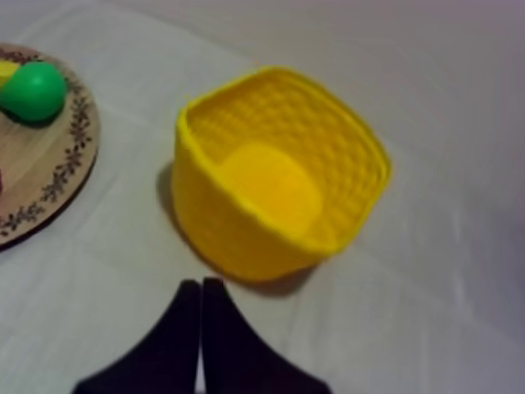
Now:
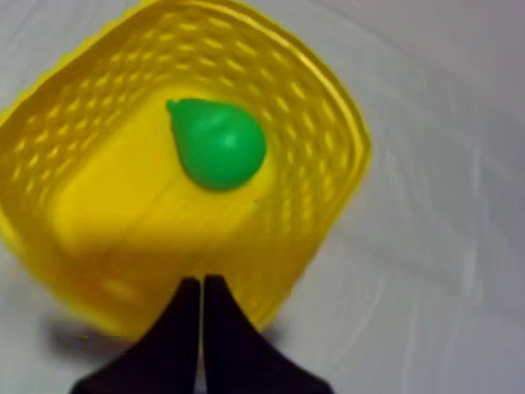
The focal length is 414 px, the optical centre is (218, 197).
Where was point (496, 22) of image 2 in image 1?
[462, 116]
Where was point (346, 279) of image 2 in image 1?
[375, 275]
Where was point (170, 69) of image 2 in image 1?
[258, 127]
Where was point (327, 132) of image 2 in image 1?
[361, 166]
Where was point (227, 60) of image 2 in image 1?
[296, 123]
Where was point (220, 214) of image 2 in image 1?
[290, 221]
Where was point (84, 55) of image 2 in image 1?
[232, 88]
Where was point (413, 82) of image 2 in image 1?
[406, 163]
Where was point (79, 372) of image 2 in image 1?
hidden
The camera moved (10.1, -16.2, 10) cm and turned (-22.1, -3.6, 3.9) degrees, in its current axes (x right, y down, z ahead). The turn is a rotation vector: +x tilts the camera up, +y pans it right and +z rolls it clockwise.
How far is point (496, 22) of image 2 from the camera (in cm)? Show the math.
In image 1: (462, 116)
Lens distortion: too large to triangulate
Estimated depth ≈ 34.2 cm
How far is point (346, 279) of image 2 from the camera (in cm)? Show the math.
In image 1: (375, 275)
Lens distortion: too large to triangulate
Estimated depth ≈ 32.8 cm
